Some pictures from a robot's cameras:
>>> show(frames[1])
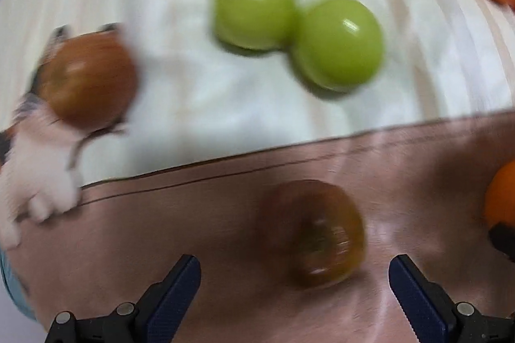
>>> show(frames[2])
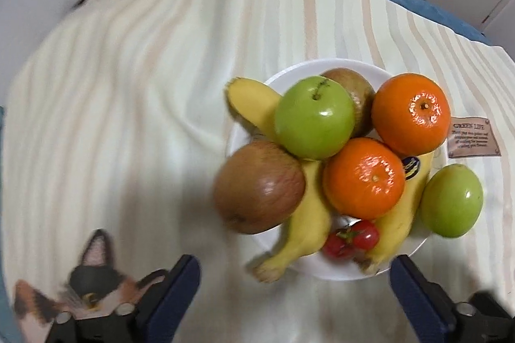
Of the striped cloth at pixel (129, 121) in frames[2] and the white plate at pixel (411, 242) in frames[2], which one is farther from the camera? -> The white plate.
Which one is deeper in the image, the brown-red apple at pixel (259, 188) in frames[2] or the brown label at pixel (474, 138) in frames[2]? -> The brown label.
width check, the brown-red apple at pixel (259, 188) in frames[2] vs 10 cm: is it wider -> No.
